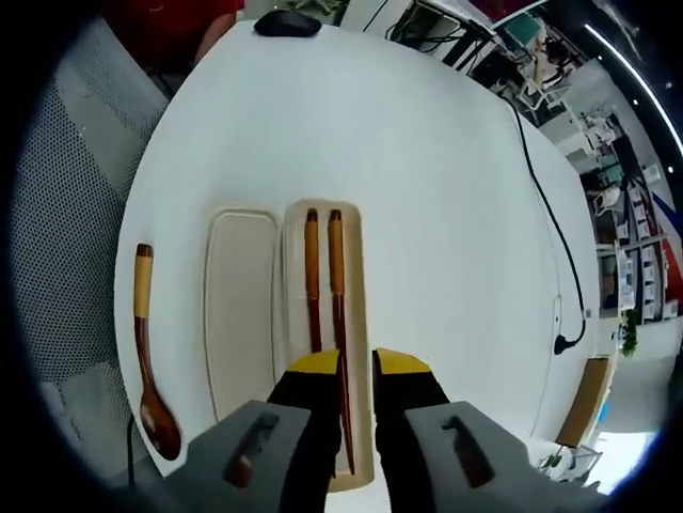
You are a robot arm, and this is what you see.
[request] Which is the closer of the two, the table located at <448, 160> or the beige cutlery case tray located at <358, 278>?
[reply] The beige cutlery case tray.
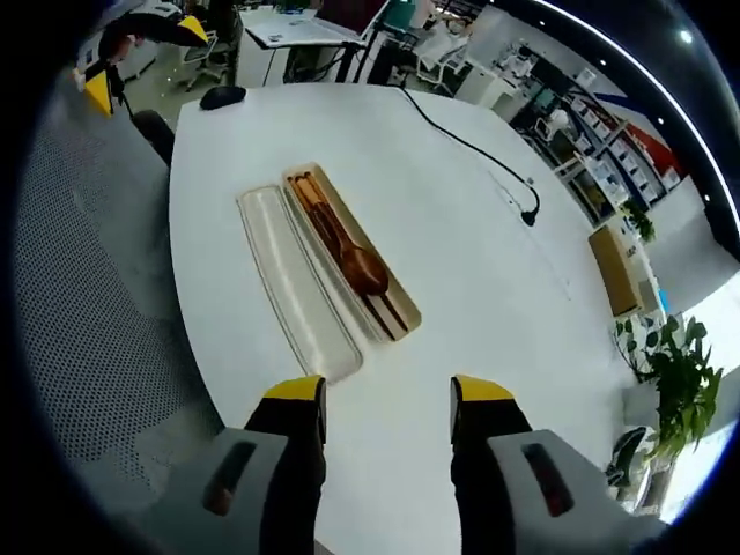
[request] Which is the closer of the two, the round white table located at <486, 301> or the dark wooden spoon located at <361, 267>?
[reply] The dark wooden spoon.
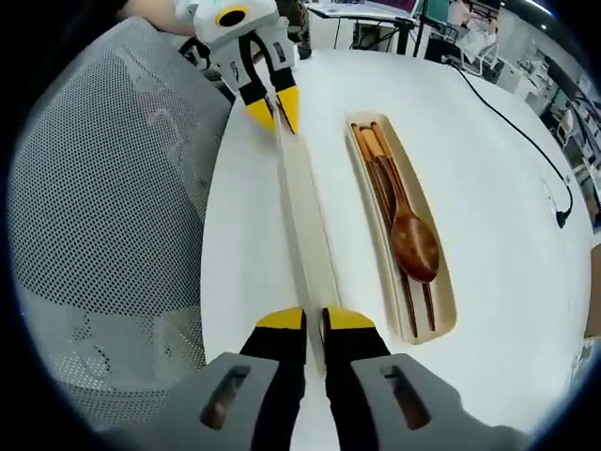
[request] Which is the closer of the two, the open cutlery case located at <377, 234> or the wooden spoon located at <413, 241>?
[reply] The wooden spoon.
